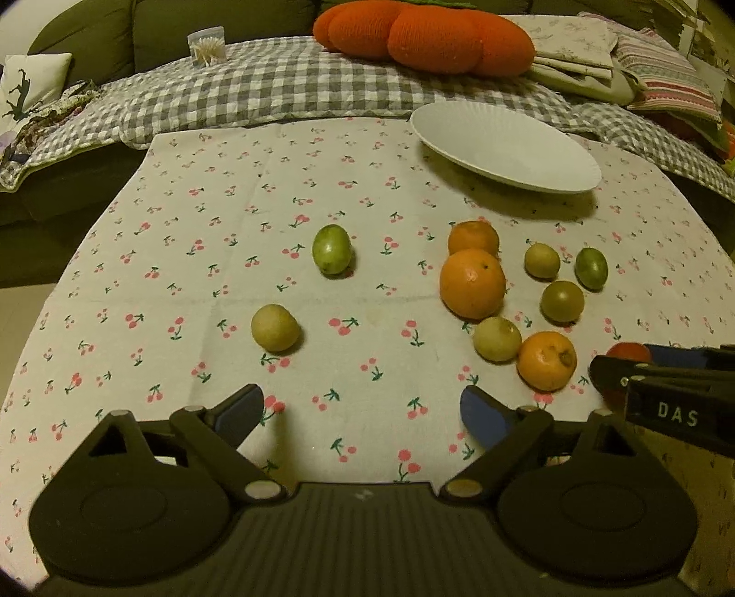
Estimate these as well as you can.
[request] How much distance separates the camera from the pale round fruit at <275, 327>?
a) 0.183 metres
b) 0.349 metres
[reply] a
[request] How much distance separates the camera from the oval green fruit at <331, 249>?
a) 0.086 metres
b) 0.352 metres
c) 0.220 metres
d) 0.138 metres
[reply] c
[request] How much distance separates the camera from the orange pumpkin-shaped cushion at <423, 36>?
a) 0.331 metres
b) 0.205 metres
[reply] a
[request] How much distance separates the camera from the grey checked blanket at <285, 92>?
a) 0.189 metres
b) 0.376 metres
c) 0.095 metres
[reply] b
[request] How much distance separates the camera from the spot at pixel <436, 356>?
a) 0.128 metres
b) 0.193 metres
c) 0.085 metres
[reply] b
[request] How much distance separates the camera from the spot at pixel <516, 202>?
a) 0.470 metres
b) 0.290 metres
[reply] b
